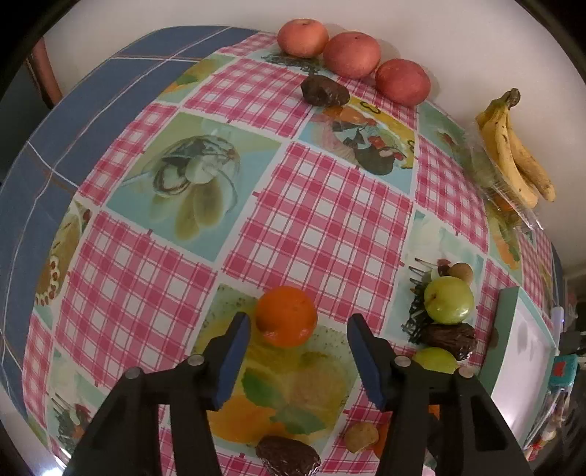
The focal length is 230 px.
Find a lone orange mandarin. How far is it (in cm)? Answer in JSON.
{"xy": [286, 315], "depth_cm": 11.9}
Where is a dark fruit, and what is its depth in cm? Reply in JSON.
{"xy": [325, 91], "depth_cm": 16.5}
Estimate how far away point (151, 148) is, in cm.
15.2
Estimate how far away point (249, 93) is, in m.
0.182
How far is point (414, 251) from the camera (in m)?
0.176
